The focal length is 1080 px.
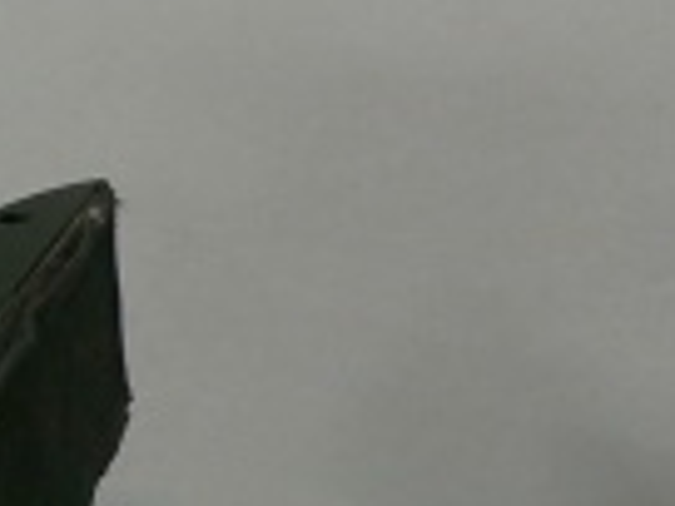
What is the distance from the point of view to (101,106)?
0.168 meters

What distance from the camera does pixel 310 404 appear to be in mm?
139

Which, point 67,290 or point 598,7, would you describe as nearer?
point 67,290

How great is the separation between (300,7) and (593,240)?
63 millimetres

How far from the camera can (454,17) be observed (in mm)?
170

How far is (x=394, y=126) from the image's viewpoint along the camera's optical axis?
16.0cm

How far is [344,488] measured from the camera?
133mm

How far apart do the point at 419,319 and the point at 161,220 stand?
0.040m

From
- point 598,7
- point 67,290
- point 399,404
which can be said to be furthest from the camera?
point 598,7

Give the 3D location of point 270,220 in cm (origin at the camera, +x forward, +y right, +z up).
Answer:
(15.4, -0.9, 0.5)

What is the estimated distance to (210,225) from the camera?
15.4 cm

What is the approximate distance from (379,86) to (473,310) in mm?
41

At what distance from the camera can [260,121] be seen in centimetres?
16.3

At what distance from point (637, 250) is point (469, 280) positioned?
0.023m

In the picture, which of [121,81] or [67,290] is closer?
[67,290]

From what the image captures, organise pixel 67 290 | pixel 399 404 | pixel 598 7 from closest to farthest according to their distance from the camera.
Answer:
pixel 67 290 → pixel 399 404 → pixel 598 7

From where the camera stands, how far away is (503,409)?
13.6 centimetres

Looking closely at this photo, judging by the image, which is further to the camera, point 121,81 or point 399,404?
point 121,81

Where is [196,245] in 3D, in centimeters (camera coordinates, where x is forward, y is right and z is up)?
(15.3, -2.0, 0.1)

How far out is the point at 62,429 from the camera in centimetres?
8.5

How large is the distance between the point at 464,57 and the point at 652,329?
5.3 centimetres

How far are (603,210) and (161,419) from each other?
2.59 inches

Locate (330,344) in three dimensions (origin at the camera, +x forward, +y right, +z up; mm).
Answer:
(143, -1, -12)
